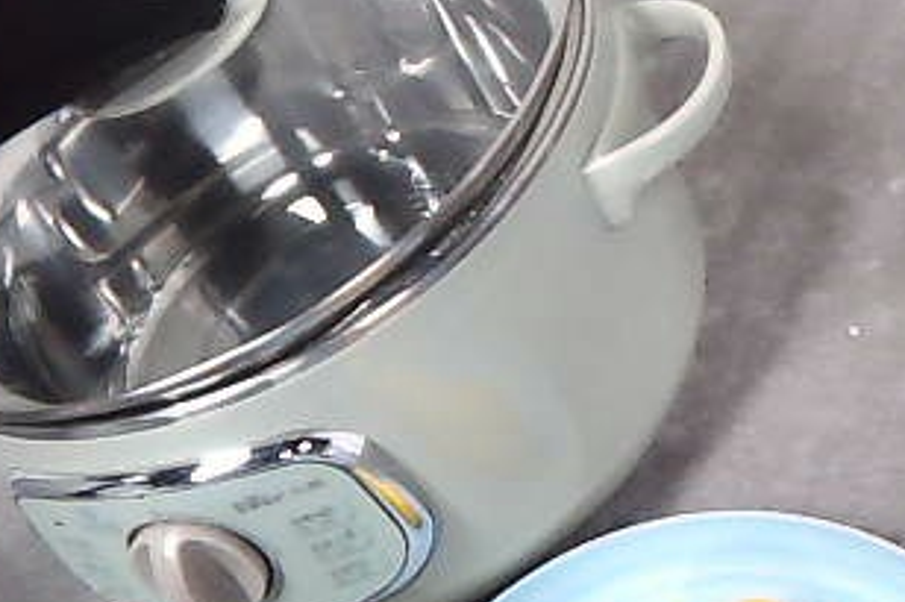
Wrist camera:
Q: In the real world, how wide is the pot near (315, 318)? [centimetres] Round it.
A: About 22 cm, judging by the image.
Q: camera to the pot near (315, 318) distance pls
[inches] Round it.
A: 13 in.
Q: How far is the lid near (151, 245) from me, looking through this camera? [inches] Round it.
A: Maybe 19 in.
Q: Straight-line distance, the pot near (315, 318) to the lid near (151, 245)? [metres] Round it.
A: 0.19 m
